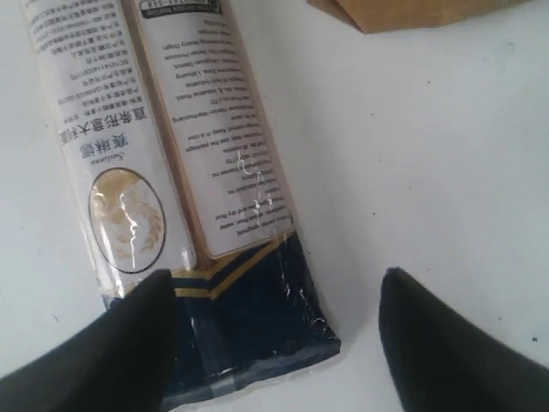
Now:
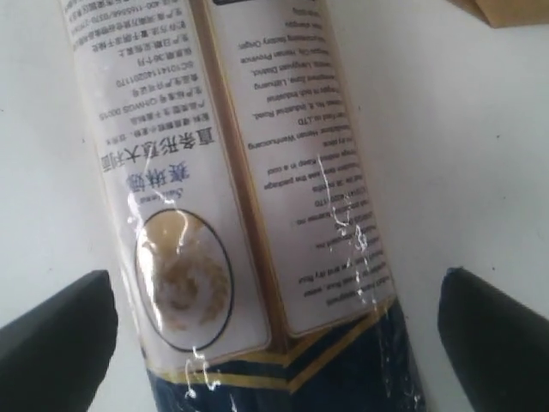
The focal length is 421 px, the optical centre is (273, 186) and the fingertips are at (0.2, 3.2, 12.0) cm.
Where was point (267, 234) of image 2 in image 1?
[189, 184]
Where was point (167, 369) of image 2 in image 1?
[116, 289]
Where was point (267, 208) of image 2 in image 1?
[188, 165]
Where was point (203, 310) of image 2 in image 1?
[143, 242]
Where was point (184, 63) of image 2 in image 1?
[121, 61]
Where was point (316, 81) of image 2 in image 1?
[225, 73]
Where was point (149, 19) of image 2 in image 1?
[94, 29]
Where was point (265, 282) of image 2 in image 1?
[190, 220]
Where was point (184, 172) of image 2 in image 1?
[124, 140]
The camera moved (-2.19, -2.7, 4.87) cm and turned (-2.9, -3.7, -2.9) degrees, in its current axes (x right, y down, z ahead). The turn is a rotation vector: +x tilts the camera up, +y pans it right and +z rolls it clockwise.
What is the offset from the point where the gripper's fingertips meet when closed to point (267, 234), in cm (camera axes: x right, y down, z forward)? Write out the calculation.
Same point in image 1: (189, 184)
Lens distortion: small
Without the rotation = (189, 184) rotated by (2.9, 3.7, 2.9) degrees = (218, 159)
Shift in y = 159 − 234 = -75 px
Pixels from centre = 159 − 186 = -27 px
Depth = (focal length × move down − pixels from centre × move ahead) / shift = (421 × (-2.7) − (-27) × 4.87) / (-75) = (-1136.7 − (-131.49)) / (-75) = -1005.21 / (-75) = 13.4 cm
Right of the camera = (x − centre x) × depth / focal length = (267 − 273) × 13.4 / 421 = -0.2 cm
Down from the camera = (y − centre y) × depth / focal length = (234 − 186) × 13.4 / 421 = 1.5 cm
From the fingertips = (right, down, depth) − fingertips = (-0.2, 1.5, 13.4) − (0.2, 3.2, 12.0) = (-0.4, -1.7, 1.4) cm
Between the fingers? no
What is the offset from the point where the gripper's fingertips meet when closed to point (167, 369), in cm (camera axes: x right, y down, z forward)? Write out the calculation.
Same point in image 1: (116, 289)
Lens distortion: small
Without the rotation = (116, 289) rotated by (2.9, 3.7, 2.9) degrees = (143, 258)
Shift in y = 258 − 369 = -111 px
Pixels from centre = 258 − 186 = 72 px
Depth = (focal length × move down − pixels from centre × move ahead) / shift = (421 × (-2.7) − 72 × 4.87) / (-111) = (-1136.7 − 350.64) / (-111) = -1487.34 / (-111) = 13.4 cm
Right of the camera = (x − centre x) × depth / focal length = (167 − 273) × 13.4 / 421 = -3.4 cm
Down from the camera = (y − centre y) × depth / focal length = (369 − 186) × 13.4 / 421 = 5.8 cm
From the fingertips = (right, down, depth) − fingertips = (-3.4, 5.8, 13.4) − (0.2, 3.2, 12.0) = (-3.6, 2.6, 1.4) cm
Between the fingers? no
